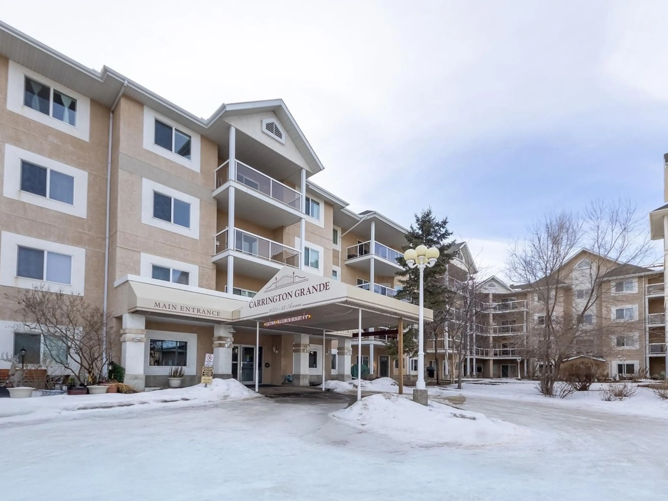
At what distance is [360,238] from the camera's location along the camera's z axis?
38.8 m

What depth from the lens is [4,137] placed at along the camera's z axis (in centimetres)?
1800

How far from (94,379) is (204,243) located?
28.2 feet

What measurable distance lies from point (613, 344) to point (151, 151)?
2657 centimetres

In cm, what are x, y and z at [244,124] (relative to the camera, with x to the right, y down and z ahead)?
(-452, -638, 2457)

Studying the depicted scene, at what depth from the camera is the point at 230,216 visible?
75.0ft

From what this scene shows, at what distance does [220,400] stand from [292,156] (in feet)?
48.6

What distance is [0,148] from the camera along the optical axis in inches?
702

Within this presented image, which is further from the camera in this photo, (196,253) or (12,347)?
(196,253)

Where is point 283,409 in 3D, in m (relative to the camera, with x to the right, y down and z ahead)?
(-1.53, 4.77, 14.31)

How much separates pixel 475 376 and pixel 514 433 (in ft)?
176

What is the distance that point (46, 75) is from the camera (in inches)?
771

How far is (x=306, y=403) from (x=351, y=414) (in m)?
4.30

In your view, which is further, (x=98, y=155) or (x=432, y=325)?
(x=432, y=325)

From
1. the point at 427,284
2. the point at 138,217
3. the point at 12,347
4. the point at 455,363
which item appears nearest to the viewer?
the point at 12,347

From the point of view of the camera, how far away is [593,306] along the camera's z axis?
36.6 m

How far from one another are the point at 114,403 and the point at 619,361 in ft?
160

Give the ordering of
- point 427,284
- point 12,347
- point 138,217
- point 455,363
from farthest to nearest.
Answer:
point 455,363 → point 427,284 → point 138,217 → point 12,347

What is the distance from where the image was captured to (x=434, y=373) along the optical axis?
50799mm

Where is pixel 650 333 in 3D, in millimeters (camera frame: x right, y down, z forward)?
(31286, 8230, 46683)

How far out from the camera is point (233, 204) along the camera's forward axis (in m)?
22.7

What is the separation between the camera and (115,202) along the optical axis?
20230 mm

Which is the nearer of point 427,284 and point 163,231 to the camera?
point 163,231
